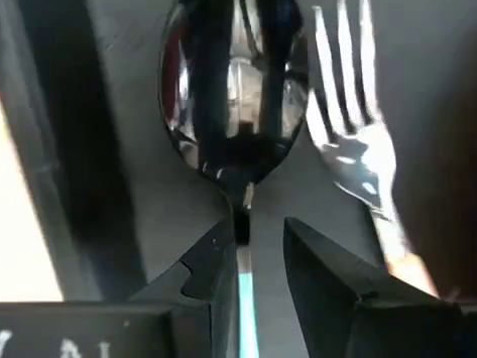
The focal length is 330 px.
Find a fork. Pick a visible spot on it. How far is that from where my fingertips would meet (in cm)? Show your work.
Where the fingertips would meet: pixel (259, 236), depth ≈ 11.0 cm
Fork: pixel (355, 147), depth ≈ 11.1 cm
Ahead = object depth - fingertip depth = 11.1 - 11.0 = 0.1 cm
Right of the fingertips ≈ 3.3 cm
Down from the fingertips ≈ -3.0 cm
Distance = sqrt(ahead^2 + right^2 + down^2) = sqrt(0.1^2 + 3.3^2 + (-3.0)^2) = 4.5 cm
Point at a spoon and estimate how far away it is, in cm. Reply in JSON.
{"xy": [234, 51], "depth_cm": 8.4}
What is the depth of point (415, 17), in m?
0.105
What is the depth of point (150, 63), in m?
0.097
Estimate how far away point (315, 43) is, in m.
0.102
